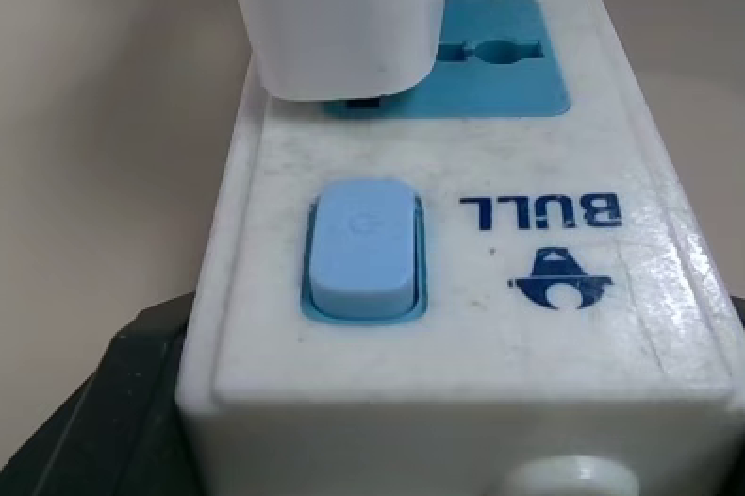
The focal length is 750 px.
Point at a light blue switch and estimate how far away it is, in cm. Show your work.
Location: (363, 257)
Edge pixels: (310, 249), (415, 249)
Size in pixels = 415 − 310 = 105 px
Actual size ≈ 1.1 cm
Distance = focal length × actual size ÷ size in pixels = 750 × 1.1 ÷ 105 = 7.9 cm
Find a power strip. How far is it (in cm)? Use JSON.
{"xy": [534, 347], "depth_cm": 7.2}
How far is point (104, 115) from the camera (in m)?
0.152
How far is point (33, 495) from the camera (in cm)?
6.1
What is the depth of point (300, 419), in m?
0.070
